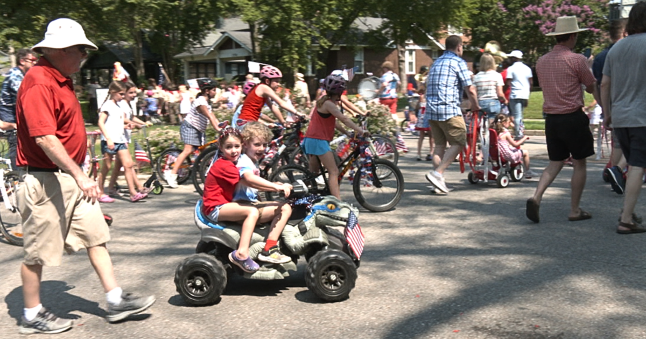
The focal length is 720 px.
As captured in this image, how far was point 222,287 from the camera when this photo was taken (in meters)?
5.27

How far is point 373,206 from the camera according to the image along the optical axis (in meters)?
8.78

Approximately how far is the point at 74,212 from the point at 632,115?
16.4 feet

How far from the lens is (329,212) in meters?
5.58

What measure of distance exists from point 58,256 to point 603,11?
155ft

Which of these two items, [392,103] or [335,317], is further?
[392,103]

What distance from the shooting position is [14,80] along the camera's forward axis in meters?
8.05

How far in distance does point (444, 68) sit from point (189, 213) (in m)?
3.83

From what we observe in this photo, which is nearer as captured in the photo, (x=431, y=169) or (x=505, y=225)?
(x=505, y=225)

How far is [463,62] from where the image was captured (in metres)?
9.57

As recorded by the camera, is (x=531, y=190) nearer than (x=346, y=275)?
No

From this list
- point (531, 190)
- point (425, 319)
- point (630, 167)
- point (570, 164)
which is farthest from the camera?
point (570, 164)

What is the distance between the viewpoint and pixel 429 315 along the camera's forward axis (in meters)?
4.93

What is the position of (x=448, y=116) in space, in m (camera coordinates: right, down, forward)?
(1.65, -0.70, 9.49)

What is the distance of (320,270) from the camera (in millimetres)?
5250

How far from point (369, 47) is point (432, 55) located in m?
18.5

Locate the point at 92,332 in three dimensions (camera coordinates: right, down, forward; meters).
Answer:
(-1.55, 1.10, 4.86)

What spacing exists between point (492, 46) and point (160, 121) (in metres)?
15.5

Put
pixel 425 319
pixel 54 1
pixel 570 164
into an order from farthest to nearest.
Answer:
pixel 54 1, pixel 570 164, pixel 425 319

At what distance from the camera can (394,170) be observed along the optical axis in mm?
8727

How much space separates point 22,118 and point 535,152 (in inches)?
471

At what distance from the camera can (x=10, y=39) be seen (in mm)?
27156

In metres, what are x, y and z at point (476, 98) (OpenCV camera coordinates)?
(2.06, -0.95, 9.70)
